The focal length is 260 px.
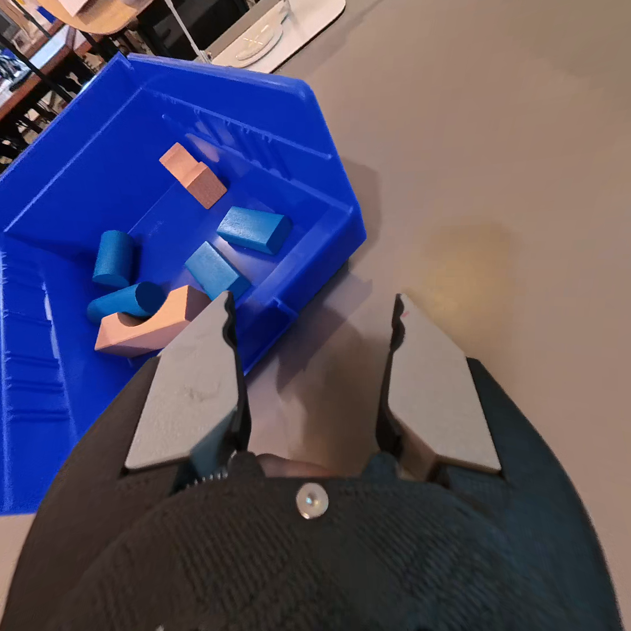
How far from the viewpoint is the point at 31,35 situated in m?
1.969

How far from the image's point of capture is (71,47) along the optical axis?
144.1cm

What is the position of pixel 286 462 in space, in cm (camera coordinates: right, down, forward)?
(-1.7, 8.3, 15.1)

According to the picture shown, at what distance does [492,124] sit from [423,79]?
0.088m

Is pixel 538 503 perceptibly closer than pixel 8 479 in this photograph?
Yes

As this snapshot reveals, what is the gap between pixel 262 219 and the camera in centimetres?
21.0

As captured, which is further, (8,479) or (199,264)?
(199,264)

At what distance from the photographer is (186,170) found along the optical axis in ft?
0.850

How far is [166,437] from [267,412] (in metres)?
0.109

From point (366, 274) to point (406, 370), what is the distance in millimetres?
104

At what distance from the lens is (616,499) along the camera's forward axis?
100 millimetres

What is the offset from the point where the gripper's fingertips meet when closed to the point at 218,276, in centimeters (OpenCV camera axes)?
(-7.5, -1.6, 5.2)

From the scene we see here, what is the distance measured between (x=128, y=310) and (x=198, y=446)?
0.203m

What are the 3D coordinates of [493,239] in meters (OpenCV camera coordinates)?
(0.103, -0.044, 0.154)

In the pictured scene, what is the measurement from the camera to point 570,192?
146 millimetres

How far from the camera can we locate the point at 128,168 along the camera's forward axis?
0.916ft

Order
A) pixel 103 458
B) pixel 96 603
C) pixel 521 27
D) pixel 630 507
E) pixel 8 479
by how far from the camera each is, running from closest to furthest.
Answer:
pixel 96 603, pixel 103 458, pixel 630 507, pixel 8 479, pixel 521 27

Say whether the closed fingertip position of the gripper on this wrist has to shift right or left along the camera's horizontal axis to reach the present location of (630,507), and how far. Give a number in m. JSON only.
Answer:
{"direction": "right", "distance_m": 0.117}

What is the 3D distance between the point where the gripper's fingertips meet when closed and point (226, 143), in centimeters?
13.8

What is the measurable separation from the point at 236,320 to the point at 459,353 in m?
0.103

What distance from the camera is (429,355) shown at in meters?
0.089

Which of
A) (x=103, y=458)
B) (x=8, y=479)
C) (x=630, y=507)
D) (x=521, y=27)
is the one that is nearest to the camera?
(x=103, y=458)

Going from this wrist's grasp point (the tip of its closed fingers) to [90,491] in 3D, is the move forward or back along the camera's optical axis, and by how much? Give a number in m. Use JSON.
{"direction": "back", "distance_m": 0.098}

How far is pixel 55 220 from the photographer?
0.272 metres

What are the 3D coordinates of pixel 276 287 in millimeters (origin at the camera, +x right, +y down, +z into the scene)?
(-20, -15, 137)

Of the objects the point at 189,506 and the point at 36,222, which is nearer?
the point at 189,506

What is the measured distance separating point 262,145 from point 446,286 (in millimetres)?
135
